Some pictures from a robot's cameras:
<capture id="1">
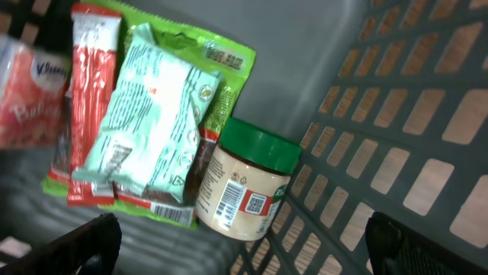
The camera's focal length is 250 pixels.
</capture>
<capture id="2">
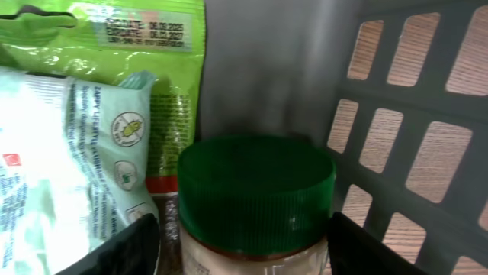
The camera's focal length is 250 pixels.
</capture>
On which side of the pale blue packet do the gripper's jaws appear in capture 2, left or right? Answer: Right
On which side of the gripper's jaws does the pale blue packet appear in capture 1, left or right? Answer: Left
